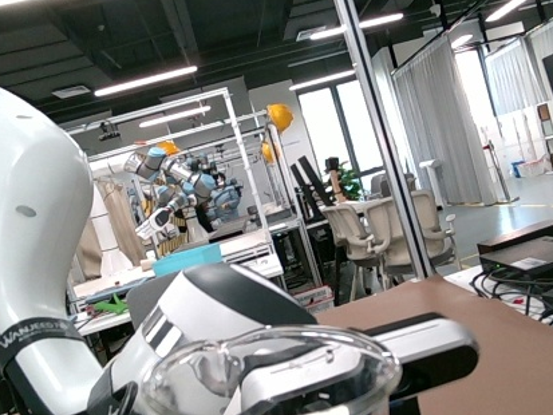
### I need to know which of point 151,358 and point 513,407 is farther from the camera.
point 513,407

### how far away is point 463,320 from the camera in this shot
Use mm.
958 millimeters

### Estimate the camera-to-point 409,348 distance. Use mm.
236 millimeters

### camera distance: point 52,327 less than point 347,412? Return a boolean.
false

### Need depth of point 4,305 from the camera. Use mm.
441 millimeters

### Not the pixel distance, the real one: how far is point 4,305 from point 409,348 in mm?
349 millimeters

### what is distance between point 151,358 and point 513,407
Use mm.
494 millimeters

